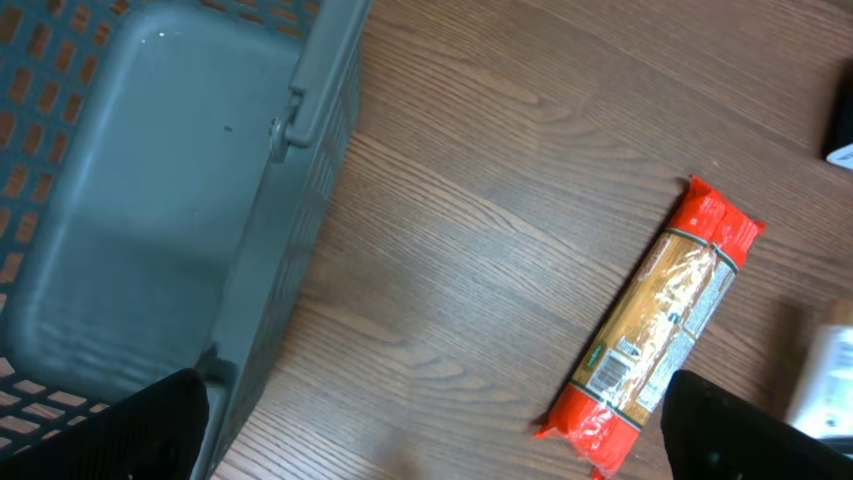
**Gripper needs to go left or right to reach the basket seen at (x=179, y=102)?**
left

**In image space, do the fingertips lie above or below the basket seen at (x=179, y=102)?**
below

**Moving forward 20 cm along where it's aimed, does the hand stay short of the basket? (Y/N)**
Y

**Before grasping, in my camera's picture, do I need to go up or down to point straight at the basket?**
up

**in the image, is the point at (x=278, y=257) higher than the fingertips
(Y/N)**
Y

